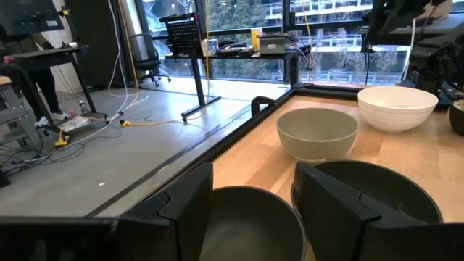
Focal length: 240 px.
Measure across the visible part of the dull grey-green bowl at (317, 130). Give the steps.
Physical span ≈ 12.9 cm
Edge pixels: (279, 135), (356, 135)
Apparent span = 356 - 279 = 77 px
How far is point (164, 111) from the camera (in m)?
3.207
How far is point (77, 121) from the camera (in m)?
2.868
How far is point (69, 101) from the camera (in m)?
3.796
